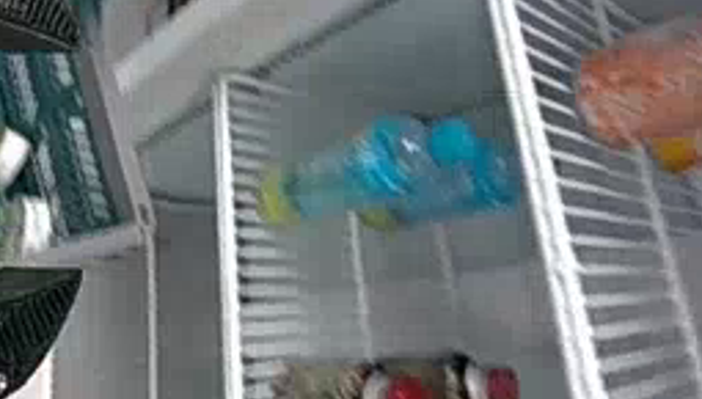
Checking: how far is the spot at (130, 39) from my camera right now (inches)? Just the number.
53.9
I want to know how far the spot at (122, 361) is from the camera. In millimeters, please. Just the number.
885
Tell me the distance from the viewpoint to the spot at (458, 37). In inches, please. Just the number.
21.9
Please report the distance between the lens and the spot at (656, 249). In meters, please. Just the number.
0.457
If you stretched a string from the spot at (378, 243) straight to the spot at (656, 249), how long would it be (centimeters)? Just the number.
29.0
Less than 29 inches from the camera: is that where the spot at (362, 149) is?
Yes.
